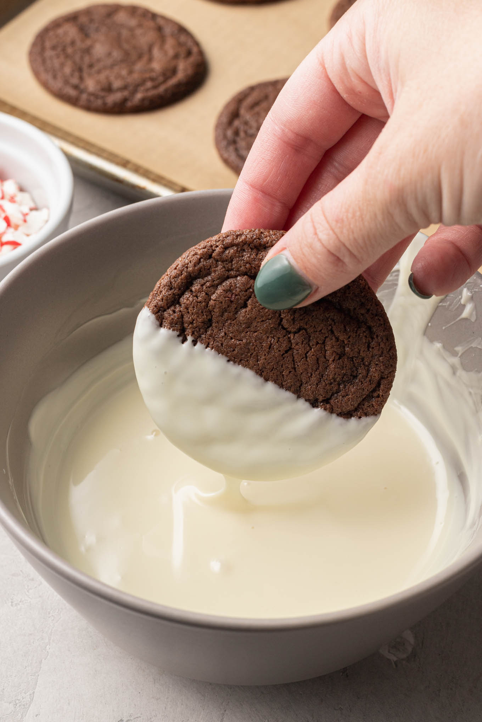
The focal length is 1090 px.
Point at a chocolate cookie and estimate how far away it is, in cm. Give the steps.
Position in the image: (278, 340)
Opposite edges: (168, 271), (391, 381)
Size in pixels = sqrt((391 - 168)^2 + (381 - 271)^2) = 249 px
Real size ≈ 6.8 cm
Distance from the camera = focal length * real size / size in pixels = 1090 * 6.8 / 249 = 29.8 cm
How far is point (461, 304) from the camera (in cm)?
34.9
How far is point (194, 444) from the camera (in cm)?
31.1
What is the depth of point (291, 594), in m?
0.320
